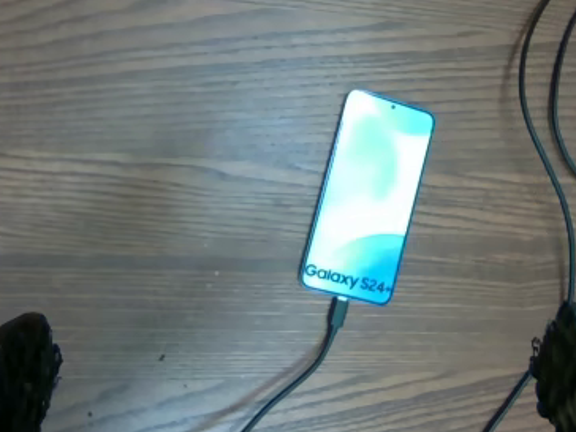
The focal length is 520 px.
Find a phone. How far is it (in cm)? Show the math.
Location: (385, 132)
Endpoints: (343, 295), (392, 99)
Apparent span = sqrt((392 - 343)**2 + (295 - 99)**2) = 202 px
Physical span ~ 15.8 cm
Depth = focal length * physical span / apparent span = 520 * 15.8 / 202 = 40.7 cm
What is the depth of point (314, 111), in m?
0.403
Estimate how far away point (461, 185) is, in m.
0.427
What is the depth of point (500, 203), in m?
0.434
